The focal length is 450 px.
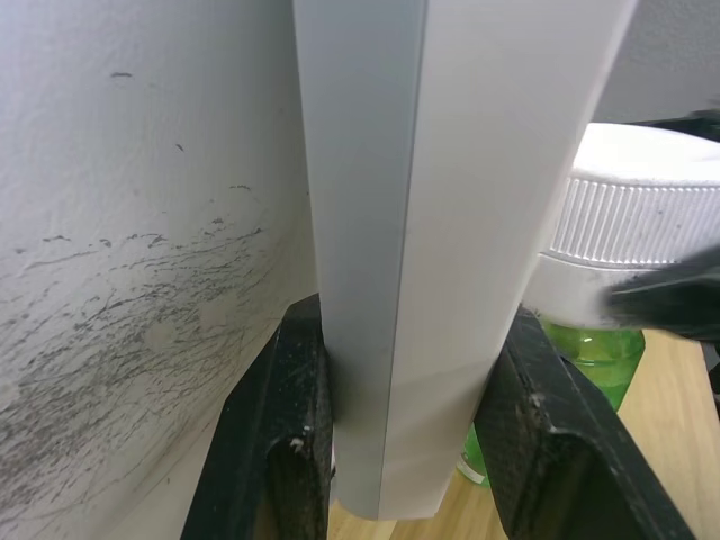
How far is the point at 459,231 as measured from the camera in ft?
0.179

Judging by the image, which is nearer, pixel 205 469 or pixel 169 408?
pixel 205 469

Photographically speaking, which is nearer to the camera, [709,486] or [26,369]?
[26,369]

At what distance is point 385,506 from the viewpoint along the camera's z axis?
0.102 metres

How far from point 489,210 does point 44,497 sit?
9.6 cm

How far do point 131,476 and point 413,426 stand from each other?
0.070m

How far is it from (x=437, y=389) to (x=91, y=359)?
0.062m

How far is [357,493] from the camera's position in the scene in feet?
0.330

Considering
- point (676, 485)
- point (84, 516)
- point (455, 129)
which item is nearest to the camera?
point (455, 129)

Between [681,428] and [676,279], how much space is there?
41.9 cm

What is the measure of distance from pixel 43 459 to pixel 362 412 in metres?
0.059

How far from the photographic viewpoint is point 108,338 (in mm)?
82

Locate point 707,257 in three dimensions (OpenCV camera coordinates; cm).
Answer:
(6.8, -0.1, 8.5)

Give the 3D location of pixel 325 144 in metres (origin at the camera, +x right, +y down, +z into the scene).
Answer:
(-0.004, -0.014, 0.053)

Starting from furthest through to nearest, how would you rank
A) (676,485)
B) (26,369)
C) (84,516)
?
(676,485) → (84,516) → (26,369)

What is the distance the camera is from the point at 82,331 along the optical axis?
76 mm

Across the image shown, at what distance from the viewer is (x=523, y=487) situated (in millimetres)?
61

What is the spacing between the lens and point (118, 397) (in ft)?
0.296

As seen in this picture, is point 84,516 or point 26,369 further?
point 84,516

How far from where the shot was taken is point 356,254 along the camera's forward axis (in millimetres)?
58

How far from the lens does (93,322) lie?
78 mm

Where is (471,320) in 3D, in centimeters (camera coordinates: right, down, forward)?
(1.6, 0.8, 6.1)
